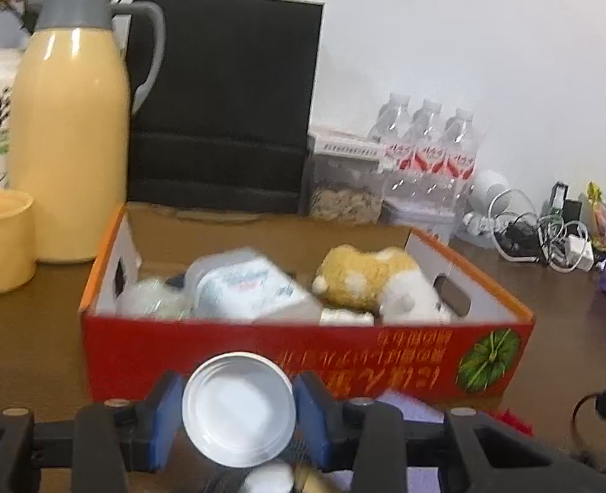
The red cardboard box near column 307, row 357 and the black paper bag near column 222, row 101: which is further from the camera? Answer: black paper bag
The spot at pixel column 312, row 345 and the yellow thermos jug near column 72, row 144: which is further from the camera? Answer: yellow thermos jug near column 72, row 144
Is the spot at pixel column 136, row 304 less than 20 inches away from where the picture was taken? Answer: Yes.
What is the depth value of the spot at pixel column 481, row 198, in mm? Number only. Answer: 776
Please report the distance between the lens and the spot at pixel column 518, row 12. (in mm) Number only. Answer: 733
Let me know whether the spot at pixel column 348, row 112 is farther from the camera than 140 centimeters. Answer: No.
